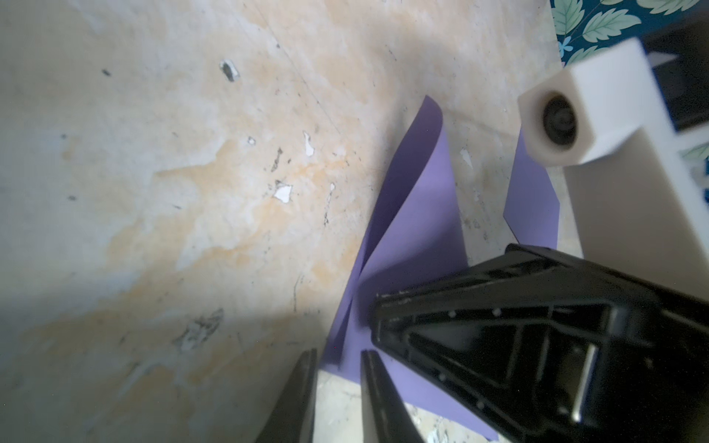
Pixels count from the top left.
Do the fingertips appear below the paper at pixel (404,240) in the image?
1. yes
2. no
1
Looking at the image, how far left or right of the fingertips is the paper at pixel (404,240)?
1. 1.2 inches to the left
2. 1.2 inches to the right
2
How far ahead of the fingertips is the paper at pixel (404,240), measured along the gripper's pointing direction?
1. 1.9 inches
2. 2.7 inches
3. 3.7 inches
1
